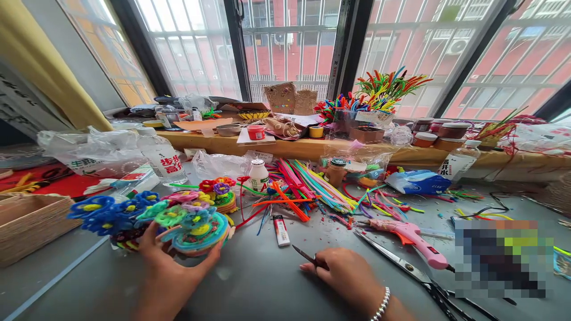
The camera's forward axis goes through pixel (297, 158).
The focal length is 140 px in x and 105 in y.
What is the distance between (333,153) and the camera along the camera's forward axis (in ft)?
1.740

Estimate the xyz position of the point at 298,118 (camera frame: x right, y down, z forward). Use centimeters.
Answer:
(0.6, -33.1, 87.8)

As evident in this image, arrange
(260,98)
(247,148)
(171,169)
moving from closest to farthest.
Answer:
(171,169), (247,148), (260,98)

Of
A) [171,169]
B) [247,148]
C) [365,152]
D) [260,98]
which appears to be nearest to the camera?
[171,169]

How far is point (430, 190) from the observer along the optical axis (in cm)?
44.6

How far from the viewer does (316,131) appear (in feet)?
1.951

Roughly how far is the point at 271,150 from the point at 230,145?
0.189m

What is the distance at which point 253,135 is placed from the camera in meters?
0.503

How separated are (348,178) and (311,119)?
22.18 inches

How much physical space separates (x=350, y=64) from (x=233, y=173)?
1.071 metres

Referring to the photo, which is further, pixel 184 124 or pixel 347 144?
pixel 184 124

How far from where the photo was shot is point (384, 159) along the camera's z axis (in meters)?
0.463

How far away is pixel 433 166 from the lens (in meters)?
0.525

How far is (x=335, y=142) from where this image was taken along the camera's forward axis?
50.3 centimetres

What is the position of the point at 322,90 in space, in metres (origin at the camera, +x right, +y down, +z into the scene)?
(0.176, -0.633, 0.995)

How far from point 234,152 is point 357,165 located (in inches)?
20.35

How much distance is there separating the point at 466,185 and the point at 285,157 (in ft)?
2.340

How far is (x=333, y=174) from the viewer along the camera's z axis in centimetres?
44.2

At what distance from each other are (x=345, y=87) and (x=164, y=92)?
140.1 centimetres

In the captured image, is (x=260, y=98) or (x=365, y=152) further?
(x=260, y=98)

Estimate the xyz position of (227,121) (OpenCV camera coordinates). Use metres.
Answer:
(-0.339, -0.235, 0.684)

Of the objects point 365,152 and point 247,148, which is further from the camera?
point 247,148

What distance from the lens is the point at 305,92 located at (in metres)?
1.015
